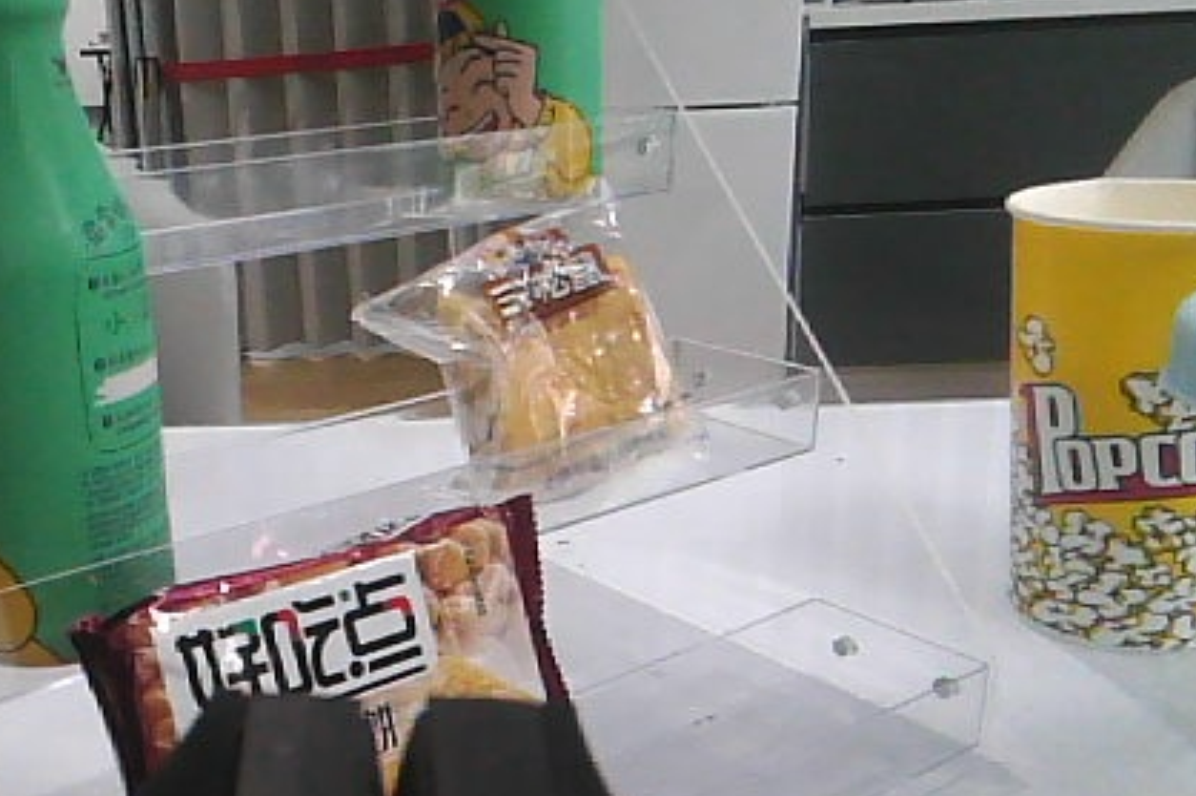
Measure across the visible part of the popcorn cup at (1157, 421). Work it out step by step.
Actual size ≈ 19.9 cm
Edges: (1157, 178), (1157, 648)
Apparent size = 648 − 178 = 470 px
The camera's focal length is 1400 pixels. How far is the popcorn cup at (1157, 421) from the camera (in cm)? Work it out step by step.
Distance from the camera = focal length × actual size / apparent size = 1400 × 19.9 / 470 = 59.3 cm
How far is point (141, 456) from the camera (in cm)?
38.7
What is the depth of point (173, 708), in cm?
35.3
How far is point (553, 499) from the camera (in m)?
0.478
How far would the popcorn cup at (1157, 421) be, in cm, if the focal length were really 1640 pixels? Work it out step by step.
Distance from the camera = focal length × actual size / apparent size = 1640 × 19.9 / 470 = 69.4 cm
